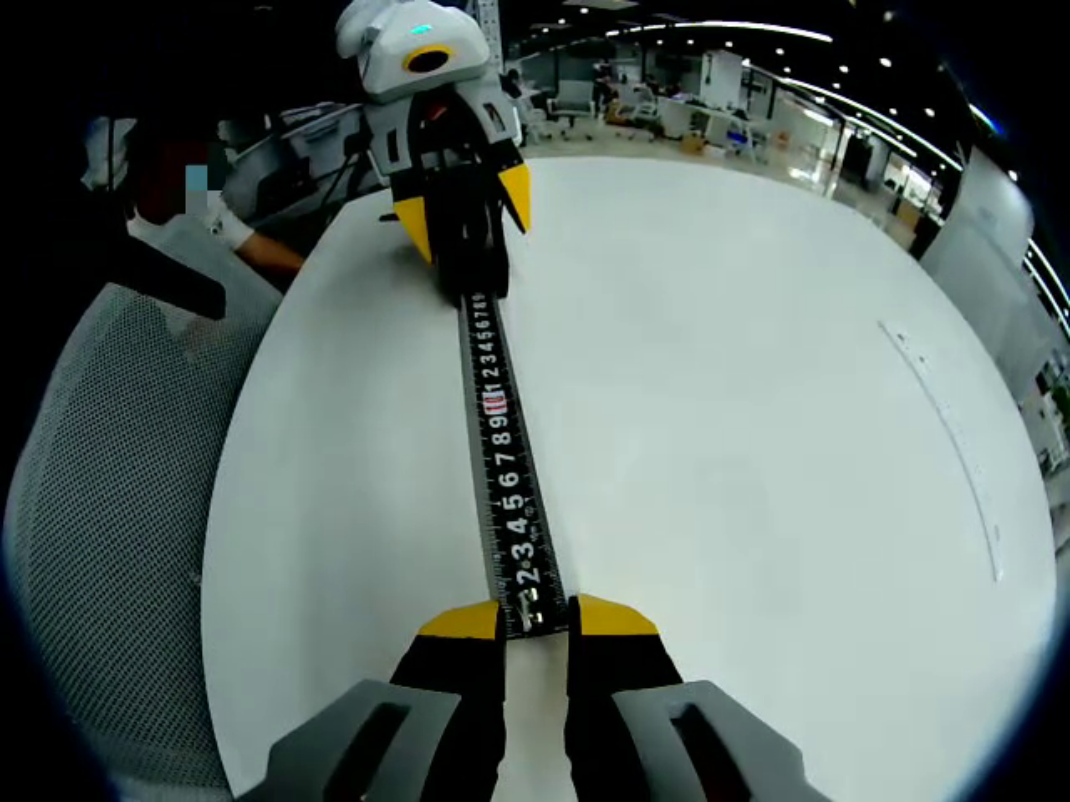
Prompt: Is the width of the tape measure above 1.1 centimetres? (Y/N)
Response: Y

